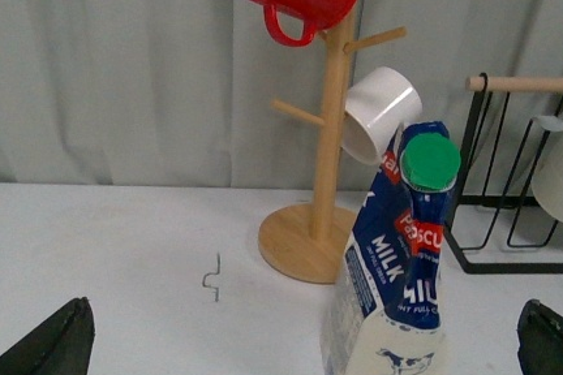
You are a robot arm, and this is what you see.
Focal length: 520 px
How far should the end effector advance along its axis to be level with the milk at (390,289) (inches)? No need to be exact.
7 in or so.

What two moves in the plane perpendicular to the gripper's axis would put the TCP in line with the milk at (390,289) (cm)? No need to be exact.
Move 8 cm to the right and 14 cm down.

